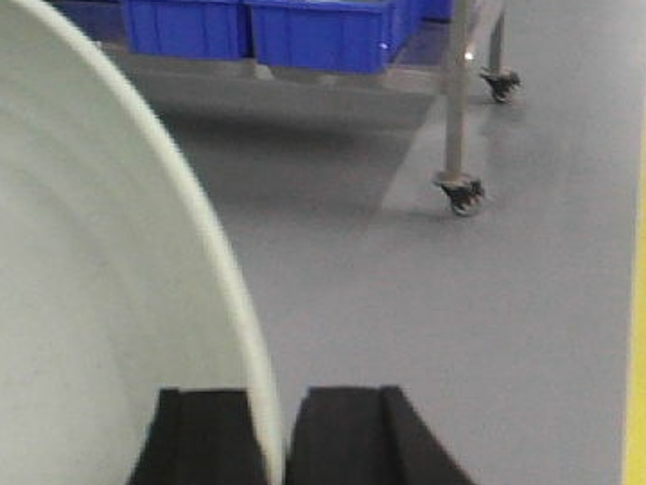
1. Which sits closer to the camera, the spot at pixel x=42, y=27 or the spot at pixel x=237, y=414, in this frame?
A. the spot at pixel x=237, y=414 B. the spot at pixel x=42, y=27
A
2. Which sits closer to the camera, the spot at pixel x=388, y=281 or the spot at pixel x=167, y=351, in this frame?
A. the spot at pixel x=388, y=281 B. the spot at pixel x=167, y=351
B
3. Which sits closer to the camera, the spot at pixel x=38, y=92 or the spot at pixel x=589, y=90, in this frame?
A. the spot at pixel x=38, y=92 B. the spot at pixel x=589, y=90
A
